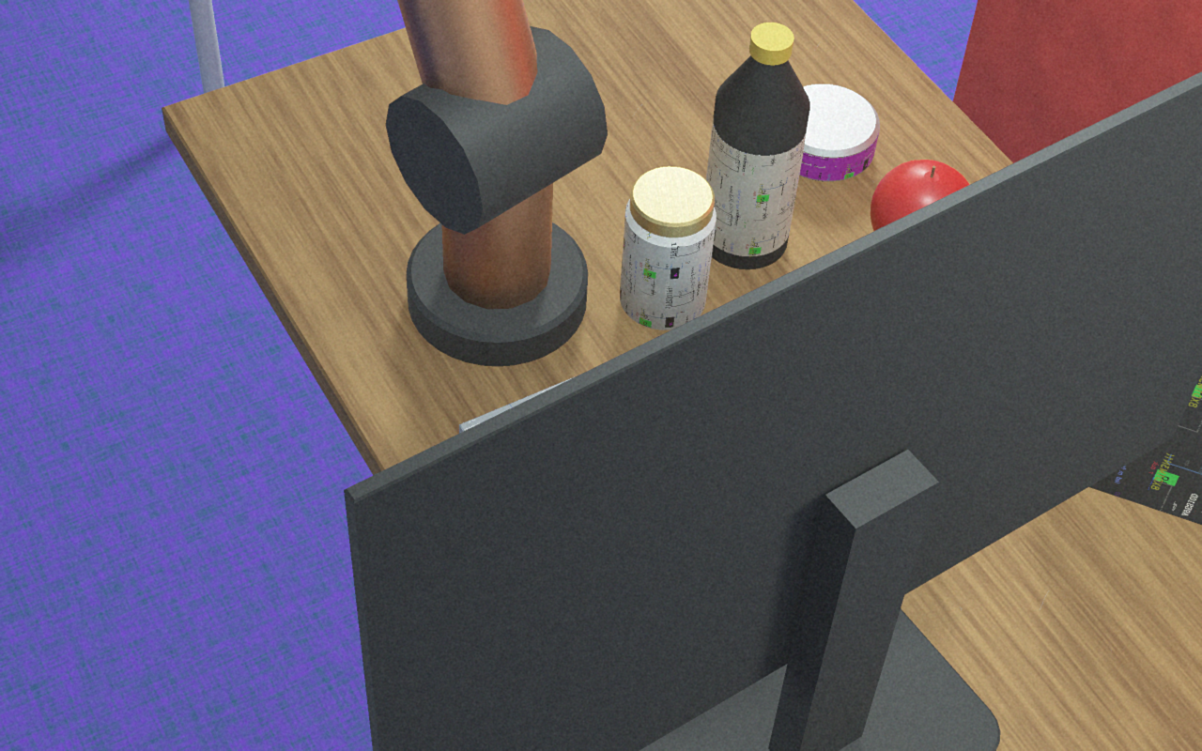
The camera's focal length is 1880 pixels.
> Range to the bottle @ <757, 152>? No need to be exact.
1.3 metres
> Range to the can @ <838, 134>? No need to be exact.
1.5 metres
> Range to the jar @ <667, 248>? No need to be exact.
1.3 metres
> Range to the spot at pixel <1038, 363>? No need to be exact.
1.0 metres
> Range to the spot at pixel <478, 244>? No need to be exact.
1.3 metres
> Range to the spot at pixel <41, 544>? No need to be exact.
2.0 metres
